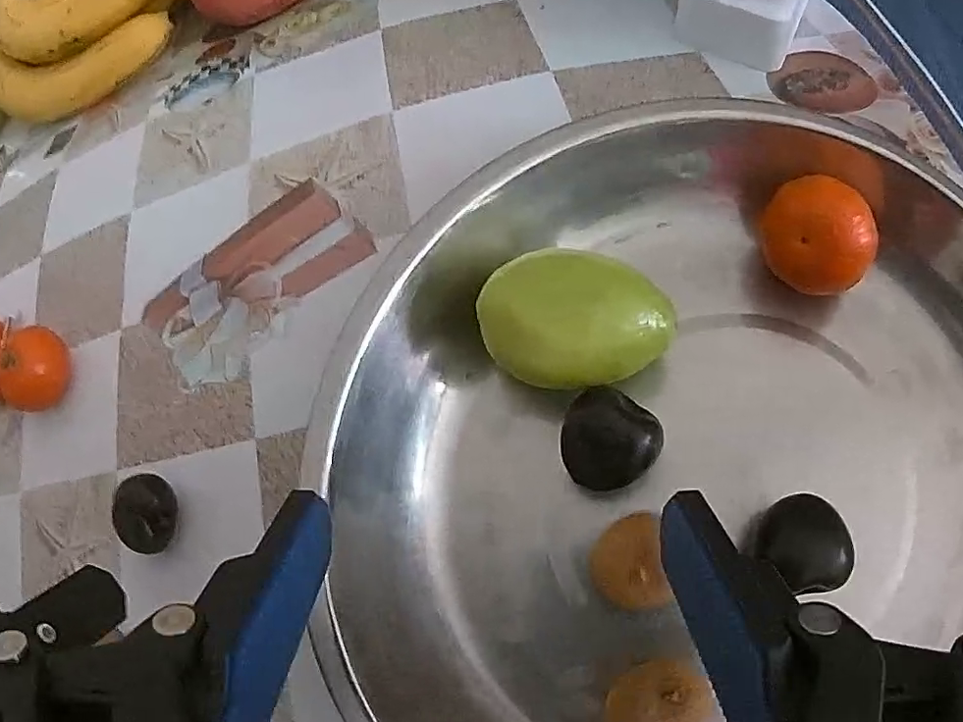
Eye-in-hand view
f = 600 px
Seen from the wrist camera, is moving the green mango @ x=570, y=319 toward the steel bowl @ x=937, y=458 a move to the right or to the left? right
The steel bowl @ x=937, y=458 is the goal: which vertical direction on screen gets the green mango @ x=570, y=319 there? down
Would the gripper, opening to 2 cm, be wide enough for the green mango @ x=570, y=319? no
